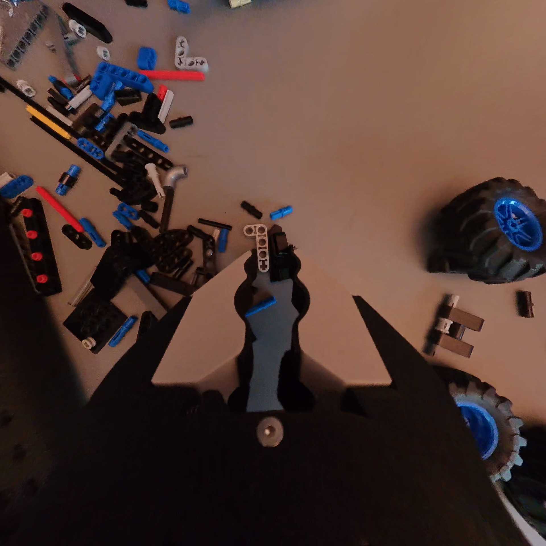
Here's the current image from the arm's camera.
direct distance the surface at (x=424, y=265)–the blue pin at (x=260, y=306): 11.0 cm
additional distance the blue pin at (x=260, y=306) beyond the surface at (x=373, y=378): 8.6 cm
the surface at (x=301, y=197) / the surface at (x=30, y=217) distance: 19.0 cm
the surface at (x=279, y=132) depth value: 16.2 cm
